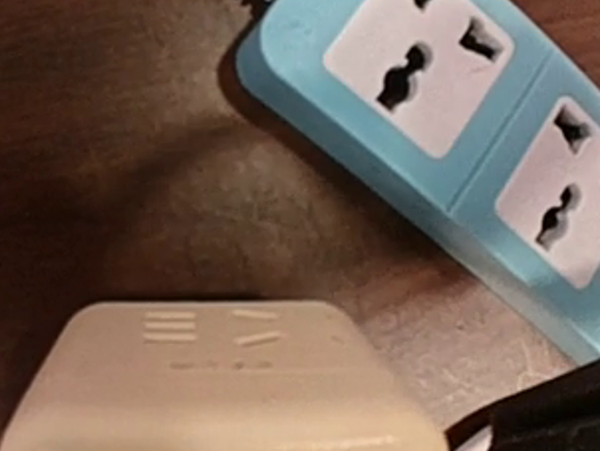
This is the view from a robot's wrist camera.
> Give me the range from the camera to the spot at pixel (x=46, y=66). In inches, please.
5.9
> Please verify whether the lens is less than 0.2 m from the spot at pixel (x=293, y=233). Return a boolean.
True
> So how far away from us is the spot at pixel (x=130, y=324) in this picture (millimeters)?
108
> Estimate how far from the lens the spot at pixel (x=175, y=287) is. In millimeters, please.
161
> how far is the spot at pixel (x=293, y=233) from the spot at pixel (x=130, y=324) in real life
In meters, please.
0.065
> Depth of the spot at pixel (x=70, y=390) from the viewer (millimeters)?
77
